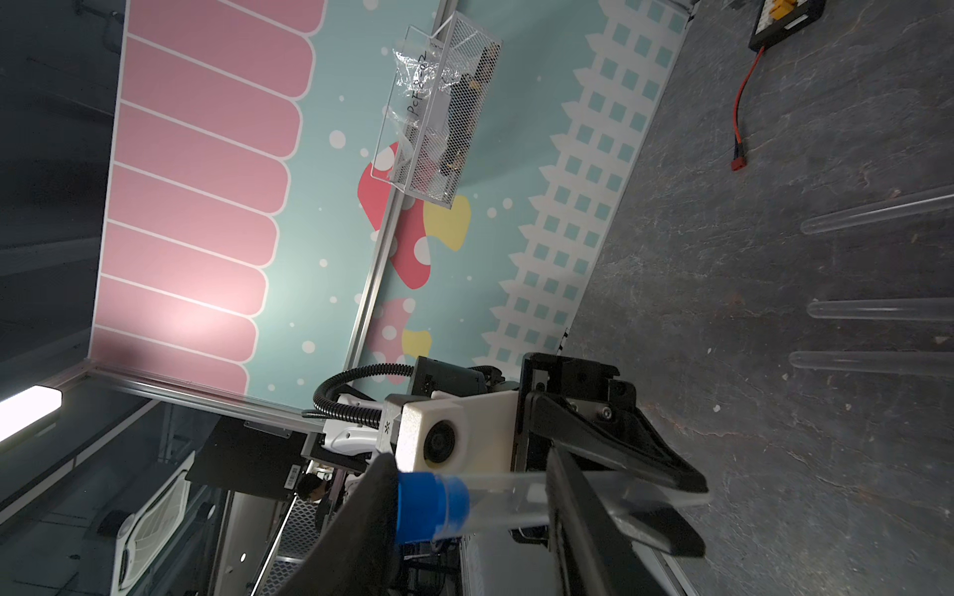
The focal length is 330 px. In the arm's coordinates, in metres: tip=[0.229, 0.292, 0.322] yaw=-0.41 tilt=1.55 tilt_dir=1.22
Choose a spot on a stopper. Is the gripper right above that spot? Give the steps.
Stopper: pixel (431, 507)
Going straight down, the gripper lands: right of the image
Error right in the image ≈ -0.007 m
Error up in the image ≈ -0.005 m
Image right, in the arm's axes = (cos(yaw), sin(yaw)) = (cos(-0.41), sin(-0.41)) = (0.917, -0.399)
Image up, in the arm's axes = (-sin(yaw), cos(yaw)) = (0.399, 0.917)
Move = error right · image right + error up · image up = -0.007 · (0.917, -0.399) + (-0.005) · (0.399, 0.917) = (-0.008, -0.002) m
Target = tip + move = (0.229, 0.292) + (-0.008, -0.002) = (0.221, 0.290) m
Length of the move = √((-0.008)² + (-0.002)²) = 0.008 m
Lined up (within 0.02 m)? 0.008 < 0.02, so yes
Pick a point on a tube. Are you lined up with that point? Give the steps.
Tube: pixel (510, 495)
Going straight down, the gripper lands: right of the image
Error right in the image ≈ -0.010 m
Error up in the image ≈ 0.005 m
Image right, in the arm's axes = (cos(yaw), sin(yaw)) = (cos(-0.41), sin(-0.41)) = (0.917, -0.399)
Image up, in the arm's axes = (-sin(yaw), cos(yaw)) = (0.399, 0.917)
Move = error right · image right + error up · image up = -0.010 · (0.917, -0.399) + 0.005 · (0.399, 0.917) = (-0.007, 0.009) m
Target = tip + move = (0.229, 0.292) + (-0.007, 0.009) = (0.222, 0.301) m
Length of the move = √((-0.007)² + 0.009²) = 0.011 m
Lined up (within 0.02 m)? 0.011 < 0.02, so yes
